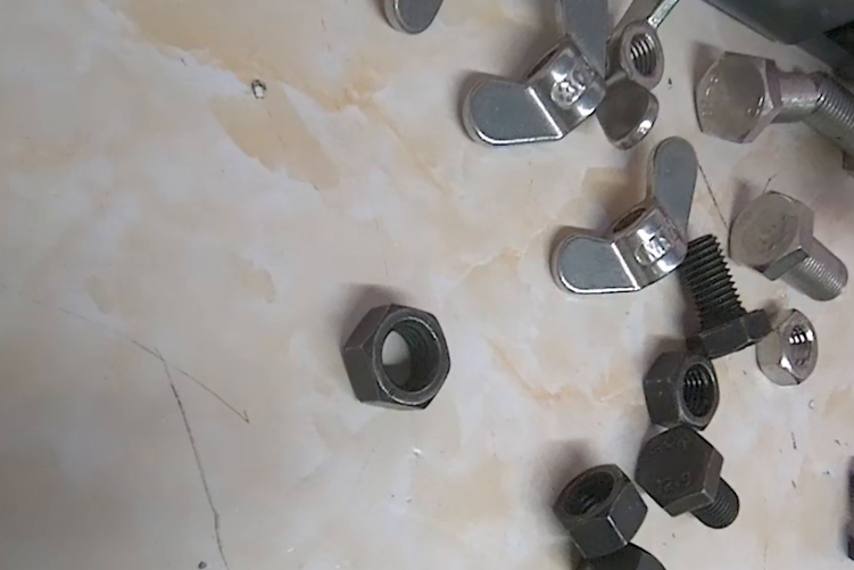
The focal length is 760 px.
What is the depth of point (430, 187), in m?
0.18
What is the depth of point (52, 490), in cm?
13.5
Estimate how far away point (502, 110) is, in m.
0.19
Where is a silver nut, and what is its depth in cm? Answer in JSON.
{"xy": [798, 328], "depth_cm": 25.9}
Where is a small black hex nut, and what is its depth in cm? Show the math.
Position in the image: (389, 385)
Edges: (342, 356), (449, 356)
Size in pixels = 449 − 342 = 107 px
Actual size ≈ 2.4 cm
Depth = focal length × actual size ÷ size in pixels = 760 × 2.4 ÷ 107 = 17.0 cm
